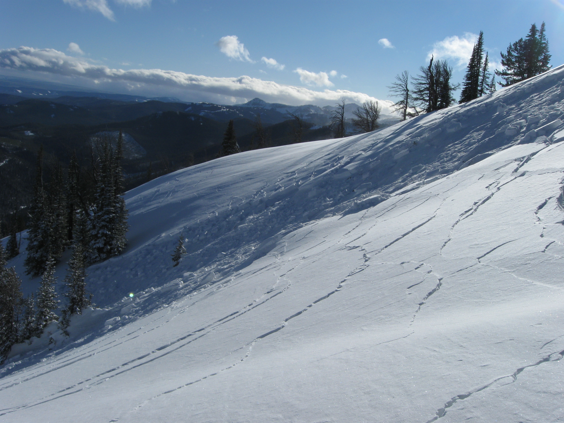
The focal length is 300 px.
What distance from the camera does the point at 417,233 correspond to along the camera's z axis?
7031mm

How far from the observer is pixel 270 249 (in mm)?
11688

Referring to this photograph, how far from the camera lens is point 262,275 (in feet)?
29.5

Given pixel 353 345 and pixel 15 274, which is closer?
pixel 353 345

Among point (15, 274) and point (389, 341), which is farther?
point (15, 274)

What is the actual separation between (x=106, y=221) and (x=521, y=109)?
75.1 ft

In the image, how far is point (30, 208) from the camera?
31078mm

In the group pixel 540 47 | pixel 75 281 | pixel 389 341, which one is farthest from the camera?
pixel 540 47

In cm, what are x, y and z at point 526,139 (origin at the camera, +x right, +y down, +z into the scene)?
(851, -249, 1045)

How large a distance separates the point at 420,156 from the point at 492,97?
6.31 meters

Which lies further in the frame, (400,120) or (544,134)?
(400,120)

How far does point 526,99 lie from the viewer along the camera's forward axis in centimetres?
1377

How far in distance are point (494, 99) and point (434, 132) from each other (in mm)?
3626

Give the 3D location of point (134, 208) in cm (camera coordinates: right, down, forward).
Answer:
(-1121, -23, 2281)

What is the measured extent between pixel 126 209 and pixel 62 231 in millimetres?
8609

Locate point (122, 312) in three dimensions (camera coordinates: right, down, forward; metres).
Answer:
(-6.31, 4.01, 11.88)

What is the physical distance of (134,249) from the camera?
57.1 feet

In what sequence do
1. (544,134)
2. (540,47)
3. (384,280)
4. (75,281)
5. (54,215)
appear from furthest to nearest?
(540,47) → (54,215) → (75,281) → (544,134) → (384,280)

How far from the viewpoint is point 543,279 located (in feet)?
12.6

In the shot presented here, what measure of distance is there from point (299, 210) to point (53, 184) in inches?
1126

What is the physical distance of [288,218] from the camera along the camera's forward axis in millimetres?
13992

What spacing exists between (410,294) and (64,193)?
3312cm

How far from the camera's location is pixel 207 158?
65188 mm
